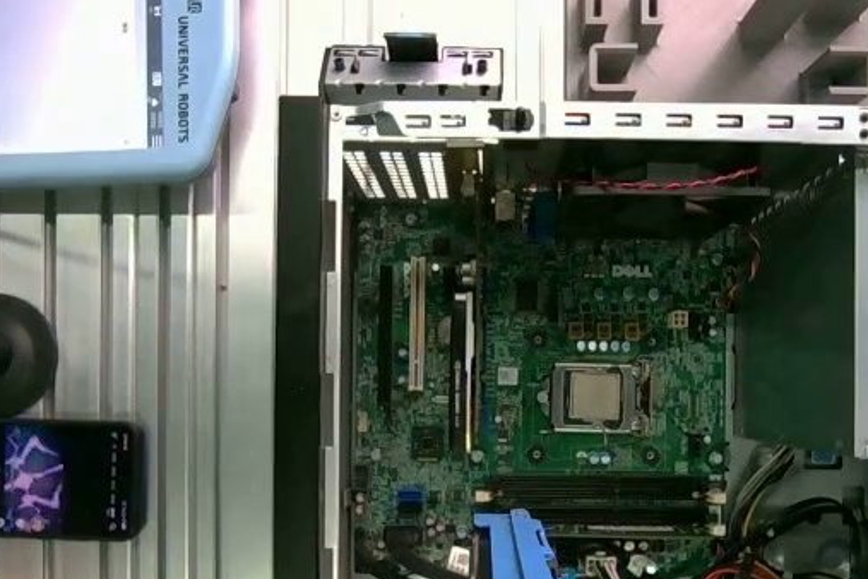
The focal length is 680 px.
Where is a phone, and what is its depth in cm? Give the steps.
Location: (12, 477)
Endpoints: (39, 537), (41, 421)
Span in pixels = √((41 - 39)² + (537 - 421)²) = 116 px
Actual span ≈ 7.8 cm
Distance from the camera = focal length · actual span / span in pixels = 680 · 7.8 / 116 = 45.7 cm
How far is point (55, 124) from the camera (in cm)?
42.7
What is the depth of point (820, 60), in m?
0.427
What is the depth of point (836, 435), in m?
0.320
